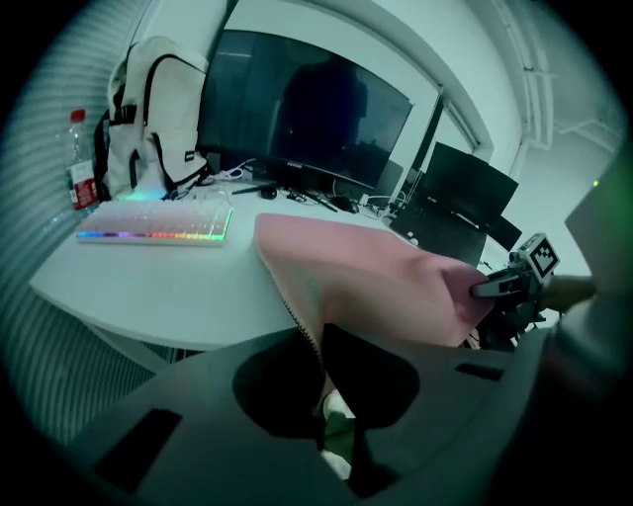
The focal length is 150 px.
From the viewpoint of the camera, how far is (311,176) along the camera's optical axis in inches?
22.14

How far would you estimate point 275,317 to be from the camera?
0.15 m

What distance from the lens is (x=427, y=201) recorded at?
0.56m

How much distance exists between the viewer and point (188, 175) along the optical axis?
289 millimetres

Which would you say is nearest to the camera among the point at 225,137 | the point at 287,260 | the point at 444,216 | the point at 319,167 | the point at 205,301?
the point at 205,301

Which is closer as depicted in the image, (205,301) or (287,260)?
(205,301)

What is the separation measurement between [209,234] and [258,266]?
9.1cm

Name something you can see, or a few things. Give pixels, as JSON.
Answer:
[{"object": "monitor", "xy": [298, 110]}]

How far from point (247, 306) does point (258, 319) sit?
0.78 inches

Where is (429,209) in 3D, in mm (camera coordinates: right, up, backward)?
(471, 181, -534)

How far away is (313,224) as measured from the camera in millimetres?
339

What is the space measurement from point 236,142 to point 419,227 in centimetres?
67.7

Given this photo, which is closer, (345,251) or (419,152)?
(345,251)

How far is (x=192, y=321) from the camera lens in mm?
111

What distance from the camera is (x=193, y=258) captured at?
0.17 metres

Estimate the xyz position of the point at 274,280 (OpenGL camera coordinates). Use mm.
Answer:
(-55, -36, -183)

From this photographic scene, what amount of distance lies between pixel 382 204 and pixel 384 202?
1.6cm

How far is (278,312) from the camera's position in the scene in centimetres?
15.2
